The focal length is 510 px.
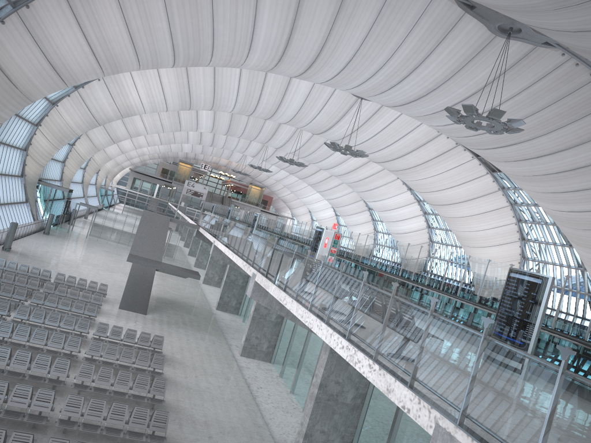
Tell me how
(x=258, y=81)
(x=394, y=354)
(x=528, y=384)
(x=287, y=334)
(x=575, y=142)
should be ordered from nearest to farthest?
(x=528, y=384) < (x=394, y=354) < (x=287, y=334) < (x=575, y=142) < (x=258, y=81)

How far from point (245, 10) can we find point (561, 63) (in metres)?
17.2

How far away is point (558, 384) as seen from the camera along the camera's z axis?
390 cm

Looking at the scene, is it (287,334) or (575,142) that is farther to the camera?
(575,142)

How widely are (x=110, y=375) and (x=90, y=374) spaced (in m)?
0.68

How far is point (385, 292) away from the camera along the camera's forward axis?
6.89 meters

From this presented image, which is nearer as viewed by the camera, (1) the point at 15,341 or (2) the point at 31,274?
(1) the point at 15,341

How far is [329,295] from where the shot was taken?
28.7 ft

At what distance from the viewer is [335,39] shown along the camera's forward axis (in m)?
28.2

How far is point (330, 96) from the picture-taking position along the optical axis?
45.0 m

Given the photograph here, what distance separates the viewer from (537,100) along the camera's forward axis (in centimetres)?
3028

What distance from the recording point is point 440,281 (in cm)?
1684

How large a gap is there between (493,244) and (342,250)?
1376 inches

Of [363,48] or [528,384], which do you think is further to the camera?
[363,48]

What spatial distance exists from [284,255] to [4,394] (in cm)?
740

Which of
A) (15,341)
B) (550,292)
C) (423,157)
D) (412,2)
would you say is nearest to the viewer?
(550,292)

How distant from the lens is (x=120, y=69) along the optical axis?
1170 inches

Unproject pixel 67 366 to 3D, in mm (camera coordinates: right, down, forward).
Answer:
(-6566, 4186, 14760)

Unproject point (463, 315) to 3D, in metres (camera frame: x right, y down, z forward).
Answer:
(1.71, 0.96, 5.22)

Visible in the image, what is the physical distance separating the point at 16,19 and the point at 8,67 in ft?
9.26

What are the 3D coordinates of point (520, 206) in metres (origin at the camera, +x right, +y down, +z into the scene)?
(21.82, -1.48, 49.68)

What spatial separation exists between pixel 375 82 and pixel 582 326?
23.9 metres

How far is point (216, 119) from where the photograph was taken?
2489 inches
